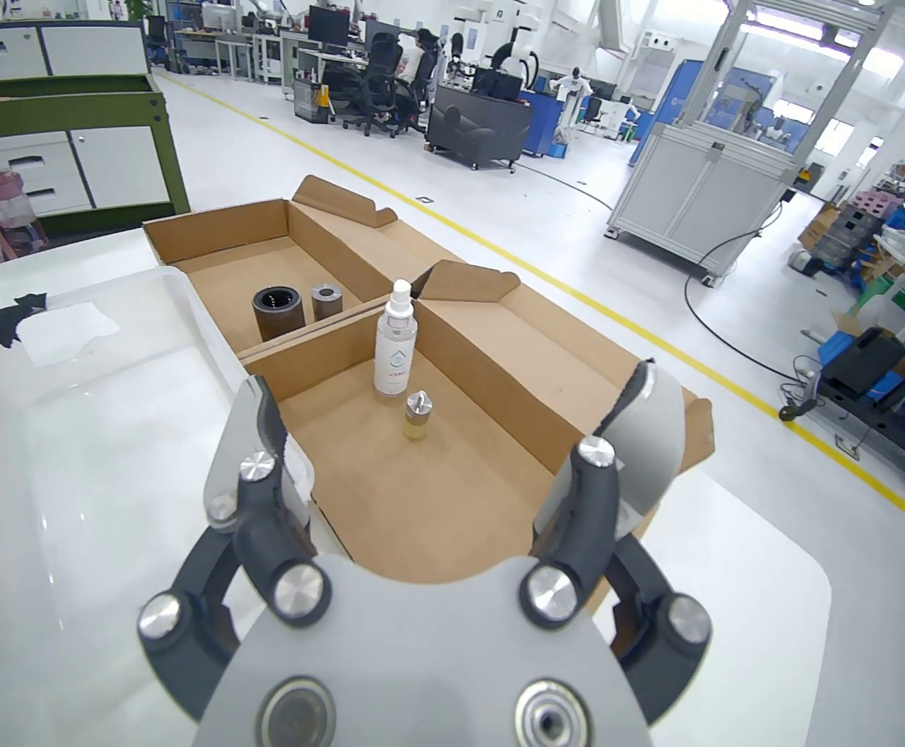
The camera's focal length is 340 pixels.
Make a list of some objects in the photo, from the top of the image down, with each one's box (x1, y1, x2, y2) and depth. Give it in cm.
black computer monitor: [308, 6, 350, 47]; 337.8 cm
black computer monitor: [365, 21, 401, 52]; 346.1 cm
black office chair: [342, 34, 402, 138]; 373.7 cm
black office chair: [397, 49, 438, 134]; 391.3 cm
black office chair: [583, 96, 602, 131]; 639.7 cm
cardboard box: [146, 177, 639, 582]; 35.3 cm
white spray bottle: [374, 279, 418, 397]; 32.3 cm
black metal cylinder: [312, 284, 343, 321]; 41.9 cm
black metal cylinder: [252, 286, 305, 341]; 36.0 cm
small glass bottle: [403, 390, 433, 441]; 32.8 cm

